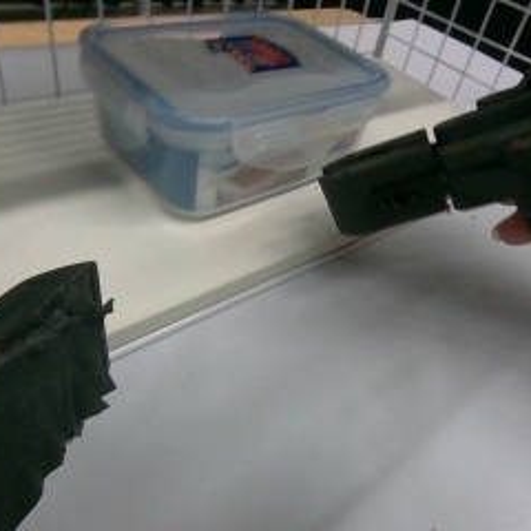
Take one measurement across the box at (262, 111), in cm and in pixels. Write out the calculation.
Real size ≈ 12.1 cm
Opposite edges: (103, 125), (376, 102)
Apparent size = √((376 - 103)² + (125 - 102)²) = 274 px
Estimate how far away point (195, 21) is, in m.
0.225
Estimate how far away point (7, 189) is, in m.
0.195
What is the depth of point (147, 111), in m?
0.172
